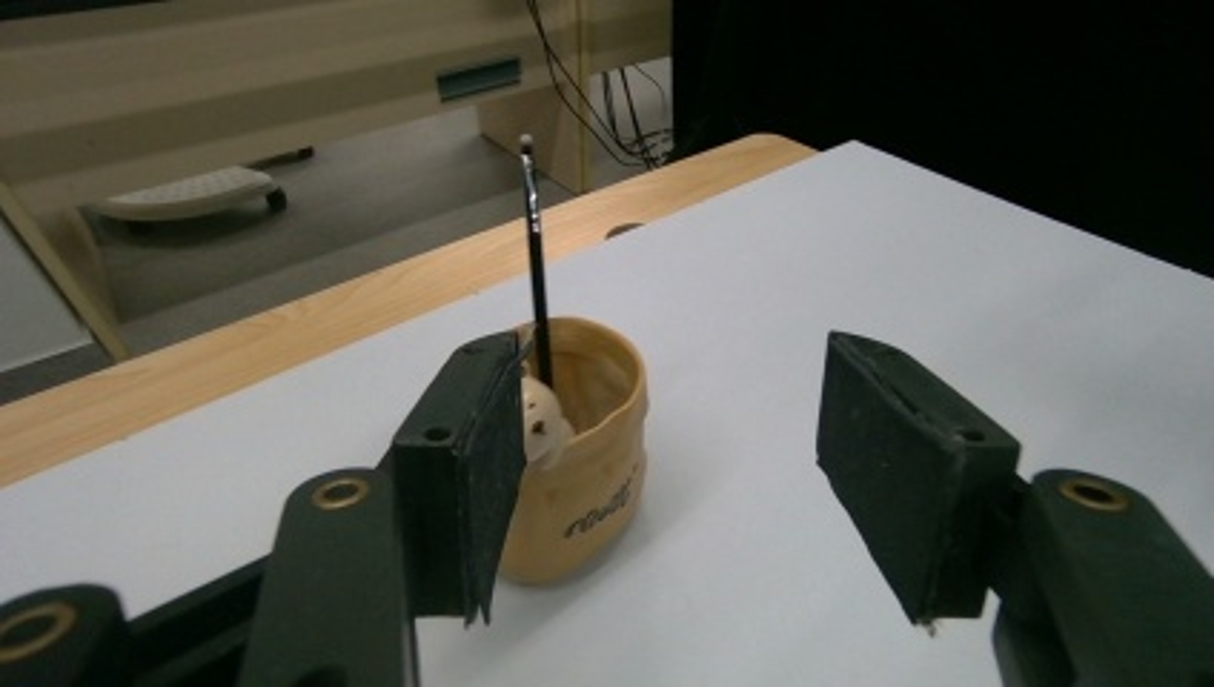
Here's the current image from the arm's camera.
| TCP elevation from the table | 16 cm |
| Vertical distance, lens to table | 24 cm |
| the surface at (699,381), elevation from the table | 0 cm |
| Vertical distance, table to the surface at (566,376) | 5 cm |
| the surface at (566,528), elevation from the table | 4 cm |
